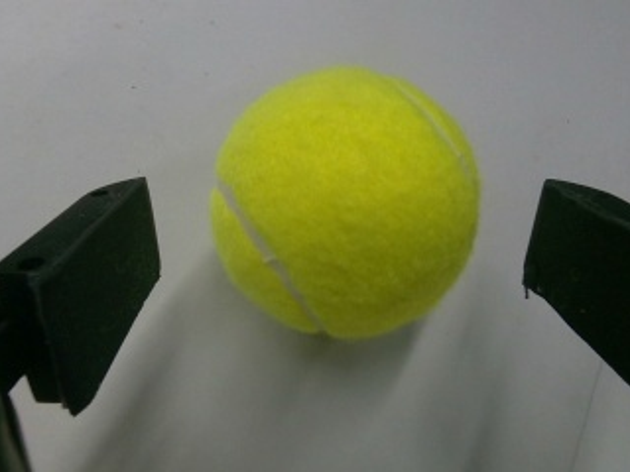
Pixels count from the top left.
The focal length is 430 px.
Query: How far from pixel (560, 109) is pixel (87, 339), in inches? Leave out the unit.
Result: 8.0
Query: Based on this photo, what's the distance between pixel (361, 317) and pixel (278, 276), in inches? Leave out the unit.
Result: 0.8
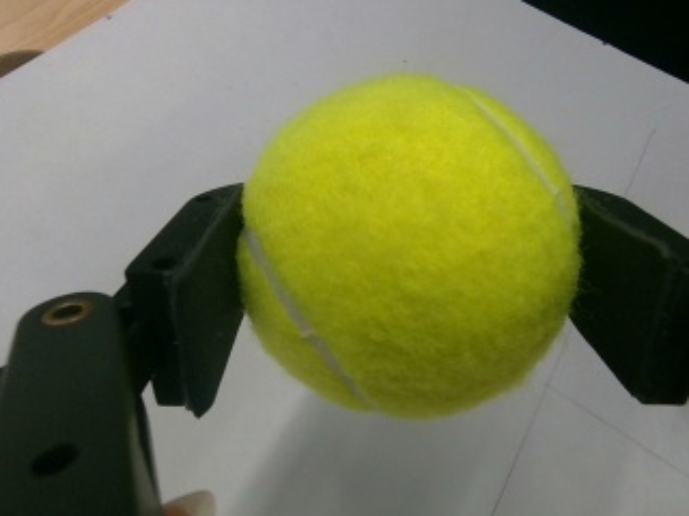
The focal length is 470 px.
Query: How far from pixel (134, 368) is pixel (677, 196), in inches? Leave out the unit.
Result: 11.4
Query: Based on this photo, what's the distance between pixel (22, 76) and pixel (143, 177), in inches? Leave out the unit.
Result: 3.6
